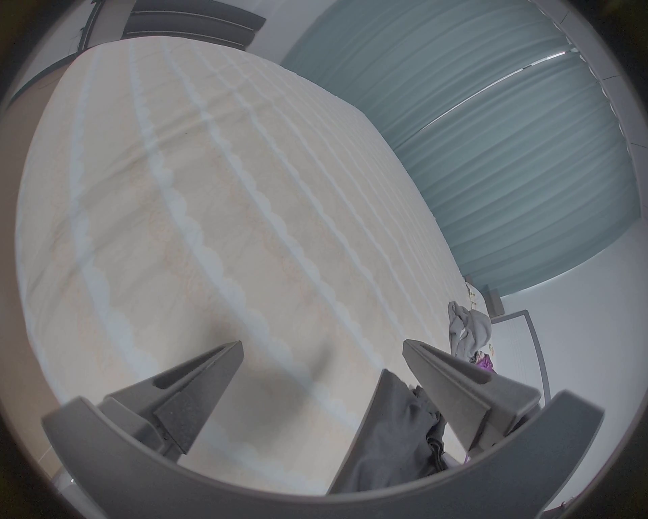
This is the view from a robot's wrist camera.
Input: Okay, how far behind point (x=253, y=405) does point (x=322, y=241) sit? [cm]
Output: roughly 11.0 centimetres
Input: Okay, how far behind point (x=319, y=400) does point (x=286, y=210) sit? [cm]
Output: roughly 5.8 centimetres
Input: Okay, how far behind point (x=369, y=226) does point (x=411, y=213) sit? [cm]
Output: roughly 26.4 centimetres
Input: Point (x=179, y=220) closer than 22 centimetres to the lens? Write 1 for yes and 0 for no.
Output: 1
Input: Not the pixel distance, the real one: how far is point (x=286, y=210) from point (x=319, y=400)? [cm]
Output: roughly 19.2 centimetres
